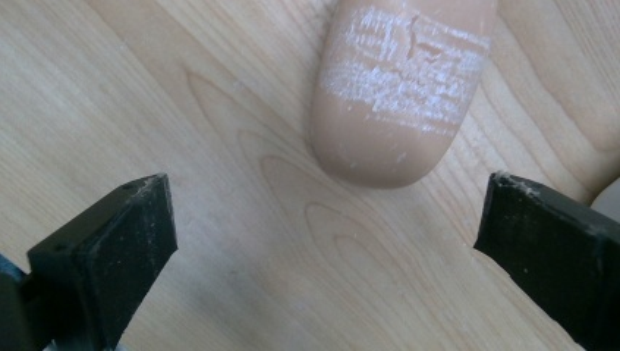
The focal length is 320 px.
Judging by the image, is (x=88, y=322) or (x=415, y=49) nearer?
(x=88, y=322)

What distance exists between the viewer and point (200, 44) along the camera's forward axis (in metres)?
0.127

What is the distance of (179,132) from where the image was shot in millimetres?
137

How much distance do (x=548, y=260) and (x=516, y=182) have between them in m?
0.019

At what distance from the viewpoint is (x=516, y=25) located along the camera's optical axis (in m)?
0.128

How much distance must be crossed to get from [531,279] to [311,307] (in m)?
0.109

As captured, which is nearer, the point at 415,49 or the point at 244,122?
the point at 415,49

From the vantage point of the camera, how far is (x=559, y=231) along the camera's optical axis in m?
0.066

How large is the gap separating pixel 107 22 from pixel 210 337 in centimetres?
15.3

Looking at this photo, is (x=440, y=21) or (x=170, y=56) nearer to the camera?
(x=440, y=21)

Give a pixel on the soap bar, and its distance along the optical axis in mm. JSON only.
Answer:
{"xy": [402, 87], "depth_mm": 105}

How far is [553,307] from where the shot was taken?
0.070 metres

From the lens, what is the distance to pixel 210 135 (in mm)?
137

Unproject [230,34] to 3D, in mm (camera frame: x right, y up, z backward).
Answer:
(-31, 56, -126)

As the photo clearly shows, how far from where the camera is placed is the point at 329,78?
0.361 ft

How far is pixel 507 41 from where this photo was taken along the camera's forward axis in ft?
0.425

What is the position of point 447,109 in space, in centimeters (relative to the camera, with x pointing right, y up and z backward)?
(4.6, 2.2, -10.7)

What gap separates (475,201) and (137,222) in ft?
0.450
